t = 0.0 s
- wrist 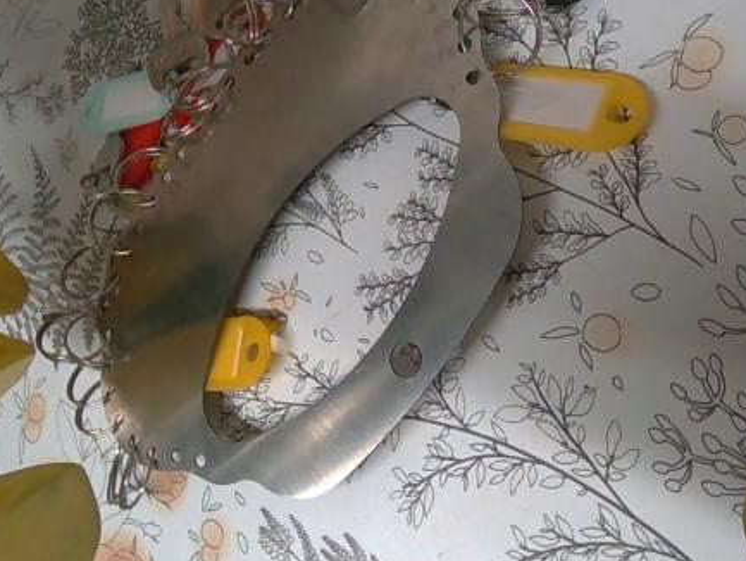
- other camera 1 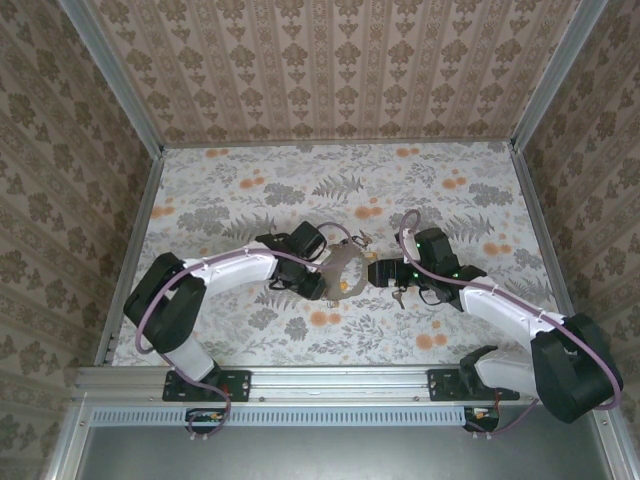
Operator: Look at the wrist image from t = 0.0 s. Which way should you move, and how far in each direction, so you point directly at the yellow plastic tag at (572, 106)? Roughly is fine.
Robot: 39 mm to the right, 30 mm up.
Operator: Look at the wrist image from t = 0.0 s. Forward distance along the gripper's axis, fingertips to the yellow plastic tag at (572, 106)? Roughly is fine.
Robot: 94 mm.
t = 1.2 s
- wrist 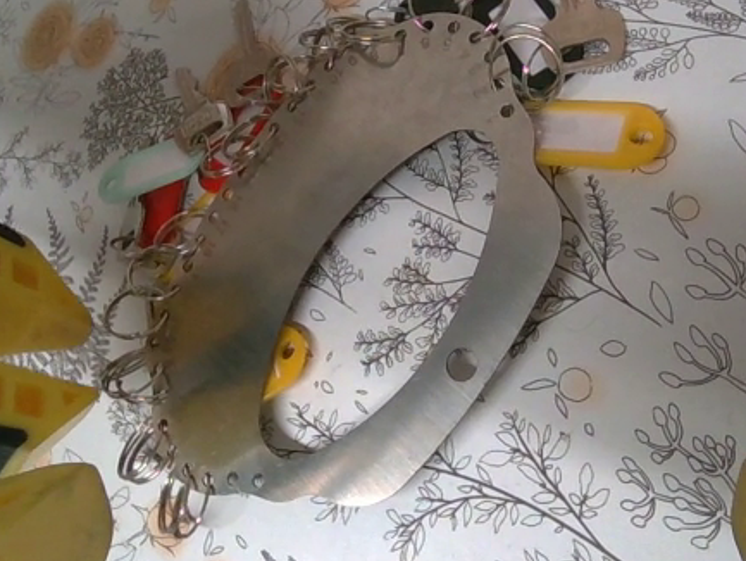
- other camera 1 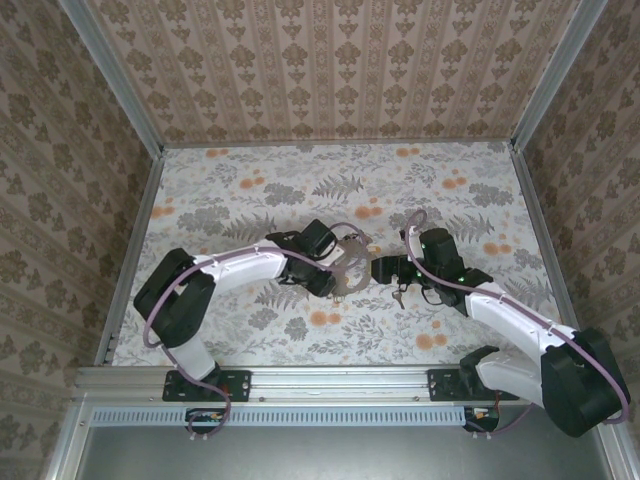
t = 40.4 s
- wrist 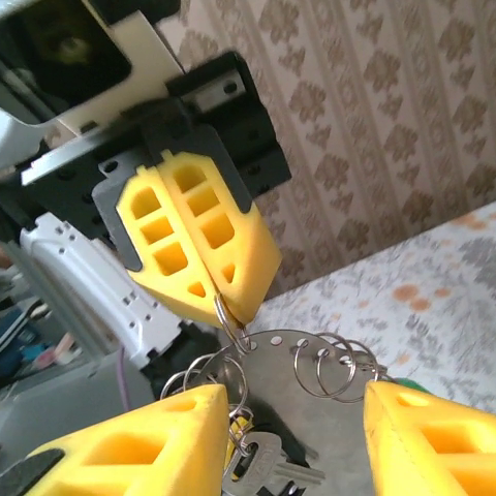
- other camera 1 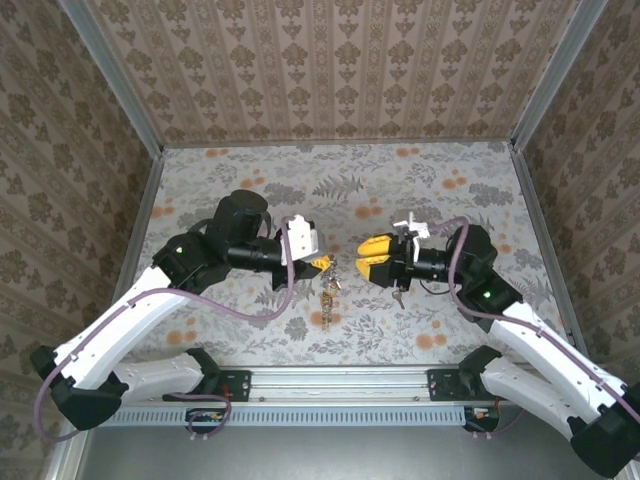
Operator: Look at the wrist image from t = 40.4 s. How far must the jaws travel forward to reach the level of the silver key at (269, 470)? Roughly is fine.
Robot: 28 mm.
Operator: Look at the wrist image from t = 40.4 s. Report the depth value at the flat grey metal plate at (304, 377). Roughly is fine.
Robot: 139 mm.
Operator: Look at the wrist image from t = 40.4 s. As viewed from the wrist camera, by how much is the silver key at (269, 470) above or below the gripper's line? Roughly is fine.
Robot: 63 mm down.
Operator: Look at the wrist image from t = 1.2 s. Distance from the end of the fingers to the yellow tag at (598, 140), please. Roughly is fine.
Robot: 126 mm.
